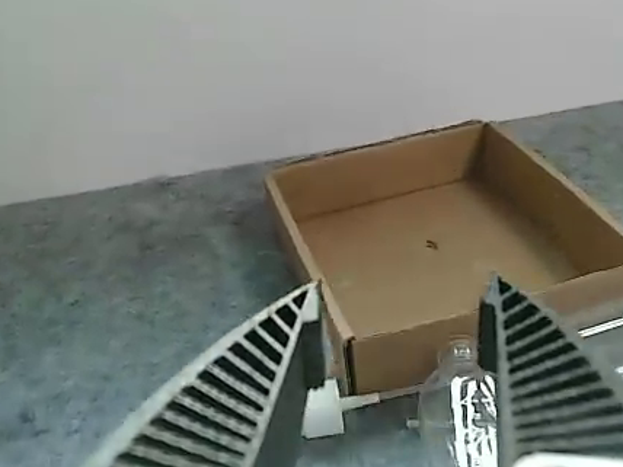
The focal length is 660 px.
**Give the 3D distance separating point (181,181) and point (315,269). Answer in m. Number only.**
0.192

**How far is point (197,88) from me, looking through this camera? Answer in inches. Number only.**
17.9

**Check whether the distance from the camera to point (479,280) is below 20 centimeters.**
no

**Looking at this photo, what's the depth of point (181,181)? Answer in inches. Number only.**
18.7

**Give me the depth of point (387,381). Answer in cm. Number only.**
29.2

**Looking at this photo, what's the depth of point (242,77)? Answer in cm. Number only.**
45.7

